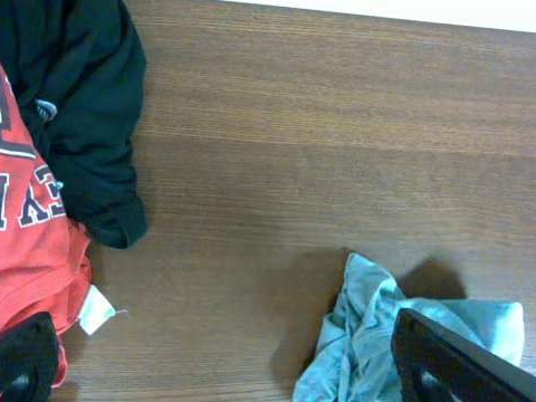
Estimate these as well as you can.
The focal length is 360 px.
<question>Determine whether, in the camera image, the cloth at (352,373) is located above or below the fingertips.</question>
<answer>In the camera image, the cloth at (352,373) is below the fingertips.</answer>
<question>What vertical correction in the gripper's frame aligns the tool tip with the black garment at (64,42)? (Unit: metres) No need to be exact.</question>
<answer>The TCP, moving up or down in the end effector's frame to center on the black garment at (64,42), needs to go 0.06 metres up.</answer>
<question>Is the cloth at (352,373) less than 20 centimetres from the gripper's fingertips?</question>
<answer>No</answer>
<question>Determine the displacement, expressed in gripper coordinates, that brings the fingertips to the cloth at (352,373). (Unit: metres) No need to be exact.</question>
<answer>In the end effector's own frame, reaching the cloth at (352,373) takes a move of 0.12 metres to the right, 0.22 metres down and 0.16 metres forward.</answer>
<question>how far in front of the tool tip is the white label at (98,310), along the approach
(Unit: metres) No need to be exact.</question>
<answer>Approx. 0.19 metres.</answer>
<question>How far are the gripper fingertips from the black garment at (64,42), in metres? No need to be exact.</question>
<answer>Around 0.31 metres to the black garment at (64,42).</answer>
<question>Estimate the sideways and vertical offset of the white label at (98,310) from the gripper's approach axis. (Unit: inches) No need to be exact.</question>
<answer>The sideways and vertical offset from the gripper's axis to the white label at (98,310) is 5 inches to the left and 7 inches down.</answer>
